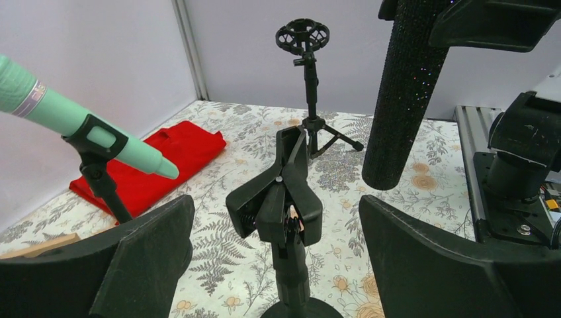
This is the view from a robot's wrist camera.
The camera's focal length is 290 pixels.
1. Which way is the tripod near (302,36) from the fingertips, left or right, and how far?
Right: 3.7 centimeters
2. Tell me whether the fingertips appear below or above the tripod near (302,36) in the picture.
Below
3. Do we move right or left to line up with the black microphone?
Right
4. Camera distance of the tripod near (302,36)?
47.7 centimeters
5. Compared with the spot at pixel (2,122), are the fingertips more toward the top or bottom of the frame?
Bottom
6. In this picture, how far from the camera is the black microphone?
18.8 centimeters
